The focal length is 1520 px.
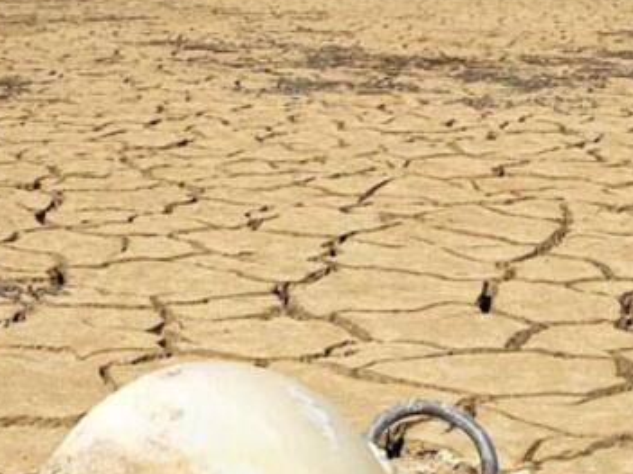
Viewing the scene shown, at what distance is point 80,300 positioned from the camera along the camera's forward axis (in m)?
4.07

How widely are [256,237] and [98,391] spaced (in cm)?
149

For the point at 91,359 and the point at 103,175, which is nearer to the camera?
the point at 91,359

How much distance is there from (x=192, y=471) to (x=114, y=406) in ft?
0.59

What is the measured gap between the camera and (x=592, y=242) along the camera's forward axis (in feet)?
15.7

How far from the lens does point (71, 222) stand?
496cm

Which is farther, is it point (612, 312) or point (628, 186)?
point (628, 186)

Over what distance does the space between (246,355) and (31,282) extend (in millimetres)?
901

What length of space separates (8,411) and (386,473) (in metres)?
1.26

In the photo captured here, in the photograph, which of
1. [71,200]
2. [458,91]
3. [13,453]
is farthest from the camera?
[458,91]

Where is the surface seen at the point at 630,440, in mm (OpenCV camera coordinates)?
(644, 418, 3132)

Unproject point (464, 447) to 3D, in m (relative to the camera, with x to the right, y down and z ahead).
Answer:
(0.30, 0.42, 3.08)

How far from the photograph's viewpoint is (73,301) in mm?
4063

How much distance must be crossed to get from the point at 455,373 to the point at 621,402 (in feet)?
1.29

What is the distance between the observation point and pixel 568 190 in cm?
558

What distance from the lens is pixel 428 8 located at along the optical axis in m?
13.7

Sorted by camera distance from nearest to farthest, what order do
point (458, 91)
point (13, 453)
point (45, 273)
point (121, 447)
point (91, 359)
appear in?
1. point (121, 447)
2. point (13, 453)
3. point (91, 359)
4. point (45, 273)
5. point (458, 91)

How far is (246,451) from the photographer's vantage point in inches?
79.6

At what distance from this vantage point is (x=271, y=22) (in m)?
11.9

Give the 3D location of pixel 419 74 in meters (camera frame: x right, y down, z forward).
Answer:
(0.60, -0.95, 8.83)

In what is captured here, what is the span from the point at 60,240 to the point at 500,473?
2166 mm

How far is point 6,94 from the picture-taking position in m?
7.75

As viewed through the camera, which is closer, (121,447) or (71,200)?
(121,447)
